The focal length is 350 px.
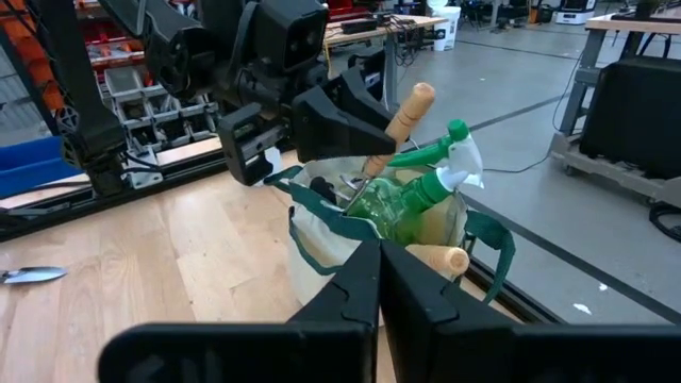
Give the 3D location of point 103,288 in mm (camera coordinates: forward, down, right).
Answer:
(452, 127, -317)

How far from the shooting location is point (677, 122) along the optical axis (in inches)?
64.75

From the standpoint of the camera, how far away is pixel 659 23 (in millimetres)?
1768

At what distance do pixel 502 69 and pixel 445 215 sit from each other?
14.791 ft

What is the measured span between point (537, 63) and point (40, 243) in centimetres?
505.4

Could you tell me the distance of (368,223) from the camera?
11.99 inches

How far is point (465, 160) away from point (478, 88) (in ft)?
12.316

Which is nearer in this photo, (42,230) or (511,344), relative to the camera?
(511,344)

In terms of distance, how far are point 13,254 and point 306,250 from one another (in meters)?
0.508

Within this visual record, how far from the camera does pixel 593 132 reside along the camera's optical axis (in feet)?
6.521

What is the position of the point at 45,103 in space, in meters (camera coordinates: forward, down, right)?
(2.182, -0.576, -1.906)

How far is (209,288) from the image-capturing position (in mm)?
442

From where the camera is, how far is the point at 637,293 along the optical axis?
1.386 m

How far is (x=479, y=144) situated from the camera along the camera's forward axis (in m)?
2.598

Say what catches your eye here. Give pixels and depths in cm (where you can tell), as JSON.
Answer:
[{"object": "wooden handle", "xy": [436, 259]}, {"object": "green spray bottle", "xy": [426, 185], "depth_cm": 29.9}]

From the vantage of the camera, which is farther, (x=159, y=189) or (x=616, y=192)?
(x=616, y=192)

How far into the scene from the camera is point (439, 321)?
0.058 m

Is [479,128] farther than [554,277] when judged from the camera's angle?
Yes
